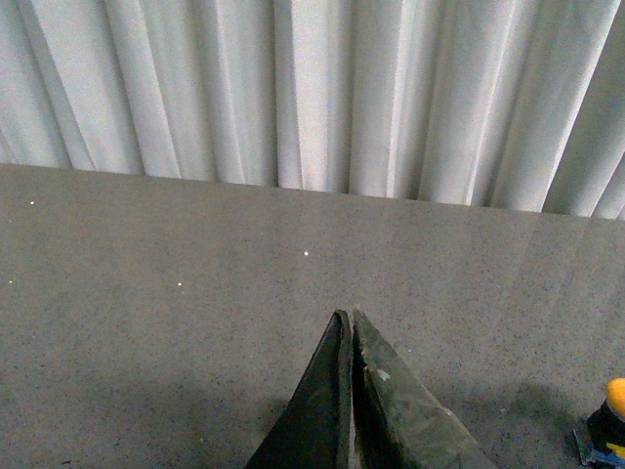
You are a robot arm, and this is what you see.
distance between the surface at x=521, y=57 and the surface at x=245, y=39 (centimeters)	41.4
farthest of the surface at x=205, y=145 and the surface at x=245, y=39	surface at x=205, y=145
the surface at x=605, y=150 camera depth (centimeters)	59.2
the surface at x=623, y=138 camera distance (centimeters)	57.6
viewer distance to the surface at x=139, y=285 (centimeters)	49.6
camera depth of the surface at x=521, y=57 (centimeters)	55.8
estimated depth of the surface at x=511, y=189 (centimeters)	66.1
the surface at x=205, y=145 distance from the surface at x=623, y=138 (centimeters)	68.2
